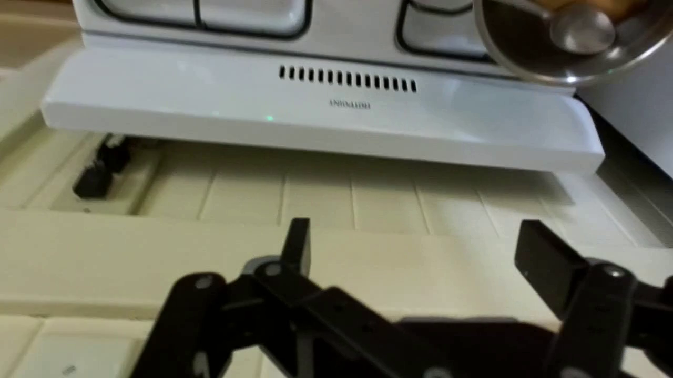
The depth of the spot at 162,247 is 13.5 inches.
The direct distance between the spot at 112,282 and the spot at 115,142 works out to 7.0 inches.
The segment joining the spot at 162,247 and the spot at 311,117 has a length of 7.5 inches.
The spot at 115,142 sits 16.5 inches from the camera.
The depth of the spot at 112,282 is 12.2 inches.
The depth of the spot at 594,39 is 14.1 inches.
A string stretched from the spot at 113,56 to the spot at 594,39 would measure 19.0 inches.
